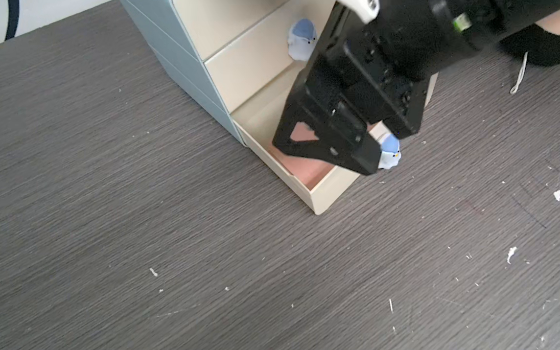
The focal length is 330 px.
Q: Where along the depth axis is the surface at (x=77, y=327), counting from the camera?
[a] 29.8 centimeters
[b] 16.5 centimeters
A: [a]
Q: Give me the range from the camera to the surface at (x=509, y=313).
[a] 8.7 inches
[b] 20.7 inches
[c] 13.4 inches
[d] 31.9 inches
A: [a]
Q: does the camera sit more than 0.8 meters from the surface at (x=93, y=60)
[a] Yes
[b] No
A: [b]
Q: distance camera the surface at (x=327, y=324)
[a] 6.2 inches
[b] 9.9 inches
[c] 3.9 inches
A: [b]
